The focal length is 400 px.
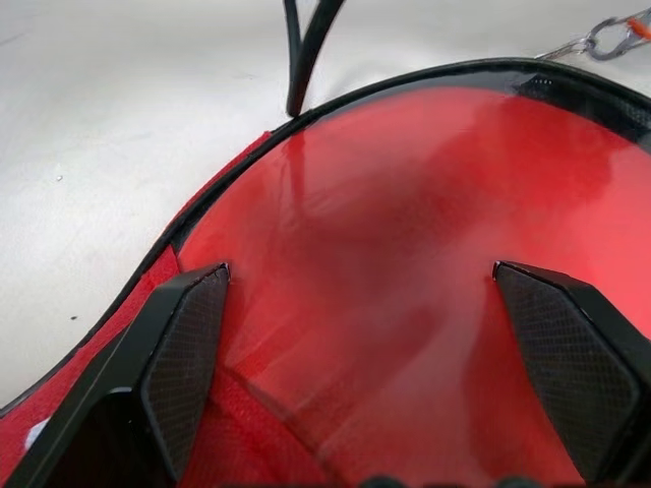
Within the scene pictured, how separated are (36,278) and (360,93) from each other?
0.387 feet

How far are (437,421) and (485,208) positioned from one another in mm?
60

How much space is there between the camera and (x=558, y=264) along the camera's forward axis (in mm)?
105

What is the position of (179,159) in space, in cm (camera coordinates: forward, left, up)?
(13.4, 4.7, 2.8)

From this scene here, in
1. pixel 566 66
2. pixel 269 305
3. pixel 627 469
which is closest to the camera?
pixel 627 469

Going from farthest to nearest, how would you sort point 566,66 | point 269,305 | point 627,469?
1. point 566,66
2. point 269,305
3. point 627,469

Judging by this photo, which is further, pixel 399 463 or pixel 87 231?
pixel 87 231

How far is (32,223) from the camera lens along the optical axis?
0.401ft

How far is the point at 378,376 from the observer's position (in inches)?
3.58

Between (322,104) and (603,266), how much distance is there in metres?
0.101

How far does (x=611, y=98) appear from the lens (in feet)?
0.449

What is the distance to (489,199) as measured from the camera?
11.6cm

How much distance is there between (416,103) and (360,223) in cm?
5.2

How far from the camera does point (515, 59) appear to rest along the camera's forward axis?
14.9 centimetres

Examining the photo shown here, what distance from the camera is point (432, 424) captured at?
0.086m

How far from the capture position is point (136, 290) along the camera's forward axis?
10.1 centimetres

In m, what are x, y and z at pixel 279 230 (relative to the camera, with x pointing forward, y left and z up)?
(0.110, 0.011, 0.004)

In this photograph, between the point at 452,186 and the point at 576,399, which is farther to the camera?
the point at 452,186

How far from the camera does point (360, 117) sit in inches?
5.16

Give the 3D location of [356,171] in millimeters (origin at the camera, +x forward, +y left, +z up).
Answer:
(120, -11, 22)

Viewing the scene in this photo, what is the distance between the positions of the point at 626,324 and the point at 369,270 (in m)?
0.054

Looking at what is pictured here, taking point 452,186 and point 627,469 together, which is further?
point 452,186
